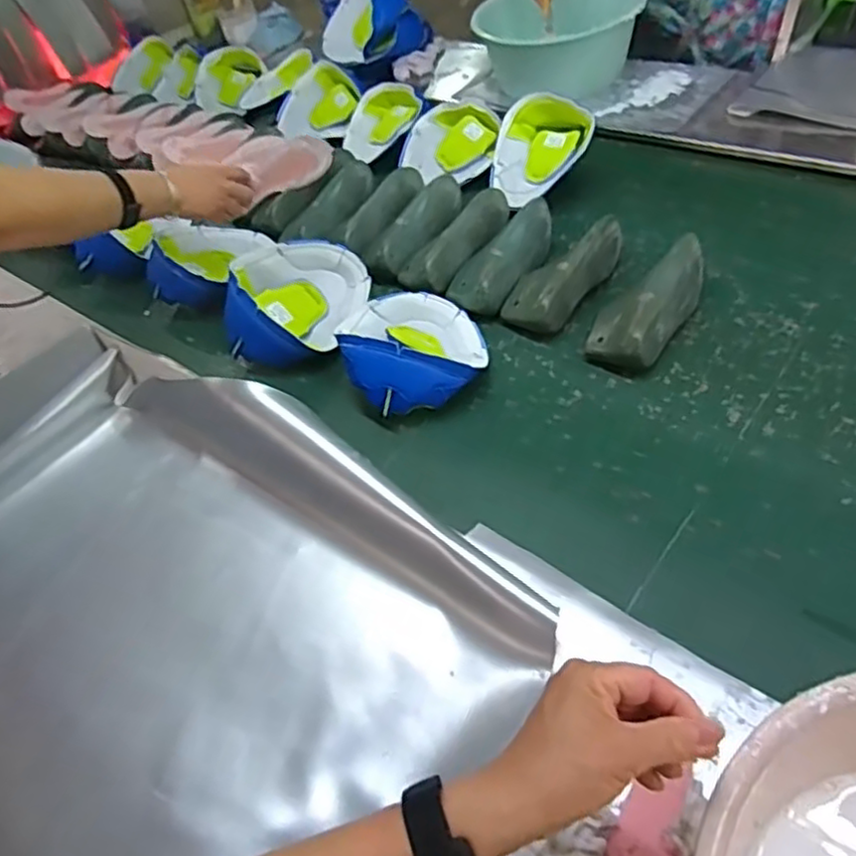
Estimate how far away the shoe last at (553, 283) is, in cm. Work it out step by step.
Opposite edges: (613, 216), (513, 326)
Actual size ≈ 20.0 cm
Apparent size = sqrt((613 - 513)^2 + (326 - 216)^2) = 149 px
Focal length ≈ 680 px
Depth = focal length * actual size / apparent size = 680 * 20.0 / 149 = 91.3 cm
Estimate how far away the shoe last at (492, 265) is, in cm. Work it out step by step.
Opposite edges: (547, 204), (457, 304)
Actual size ≈ 19.0 cm
Apparent size = sqrt((547 - 457)^2 + (304 - 204)^2) = 135 px
Depth = focal length * actual size / apparent size = 680 * 19.0 / 135 = 95.7 cm
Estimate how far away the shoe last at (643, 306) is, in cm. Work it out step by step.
Opposite edges: (701, 246), (587, 359)
Actual size ≈ 19.9 cm
Apparent size = sqrt((701 - 587)^2 + (359 - 246)^2) = 161 px
Depth = focal length * actual size / apparent size = 680 * 19.9 / 161 = 84.0 cm
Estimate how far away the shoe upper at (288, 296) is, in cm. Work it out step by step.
Opposite edges: (225, 299), (368, 298)
Actual size ≈ 20.0 cm
Apparent size = sqrt((368 - 225)^2 + (299 - 298)^2) = 143 px
Depth = focal length * actual size / apparent size = 680 * 20.0 / 143 = 95.1 cm
